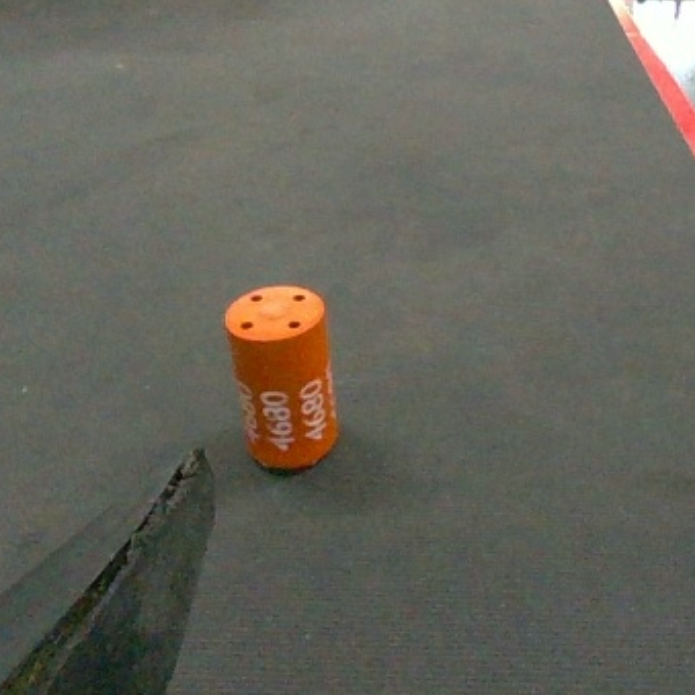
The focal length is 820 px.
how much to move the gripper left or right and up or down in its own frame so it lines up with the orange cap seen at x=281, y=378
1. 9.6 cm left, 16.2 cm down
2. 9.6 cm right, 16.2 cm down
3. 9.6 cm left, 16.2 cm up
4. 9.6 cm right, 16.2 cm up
1.
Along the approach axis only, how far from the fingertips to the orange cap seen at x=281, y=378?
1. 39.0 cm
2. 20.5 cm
2.
